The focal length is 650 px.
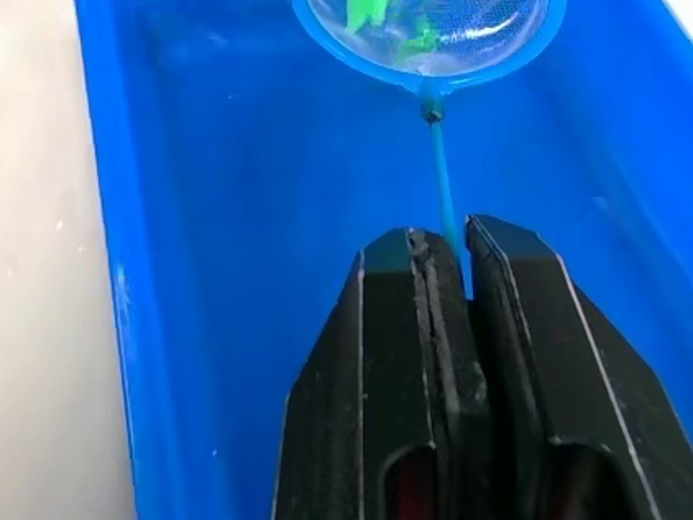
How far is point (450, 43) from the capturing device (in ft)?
0.539

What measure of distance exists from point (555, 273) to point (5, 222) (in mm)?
224

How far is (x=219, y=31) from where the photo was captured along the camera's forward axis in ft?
0.823

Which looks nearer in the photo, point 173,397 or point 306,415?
point 306,415

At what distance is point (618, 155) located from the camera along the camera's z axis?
8.66 inches

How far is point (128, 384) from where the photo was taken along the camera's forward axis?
0.458 ft

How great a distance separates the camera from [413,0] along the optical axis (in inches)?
6.72

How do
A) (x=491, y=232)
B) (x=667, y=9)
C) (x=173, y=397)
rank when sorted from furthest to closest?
1. (x=667, y=9)
2. (x=173, y=397)
3. (x=491, y=232)

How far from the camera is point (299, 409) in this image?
63 mm

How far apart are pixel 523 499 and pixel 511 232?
0.112 feet

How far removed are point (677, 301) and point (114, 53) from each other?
19.0 cm

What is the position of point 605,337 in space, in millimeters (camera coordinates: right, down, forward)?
(26, 8, 63)

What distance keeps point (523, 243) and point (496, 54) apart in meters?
0.099

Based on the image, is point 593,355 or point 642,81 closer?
point 593,355

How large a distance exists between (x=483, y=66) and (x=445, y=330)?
110 mm

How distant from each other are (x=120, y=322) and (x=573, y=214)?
0.499ft

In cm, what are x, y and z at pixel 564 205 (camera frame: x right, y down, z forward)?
(7.7, -1.9, 22.2)

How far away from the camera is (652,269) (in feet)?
0.689

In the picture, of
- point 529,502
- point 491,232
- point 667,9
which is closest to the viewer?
point 529,502

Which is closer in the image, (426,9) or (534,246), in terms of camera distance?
(534,246)

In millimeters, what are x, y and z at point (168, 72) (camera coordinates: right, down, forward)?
(-67, -71, 244)

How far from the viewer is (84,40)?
187 millimetres

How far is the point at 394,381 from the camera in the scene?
0.200 ft
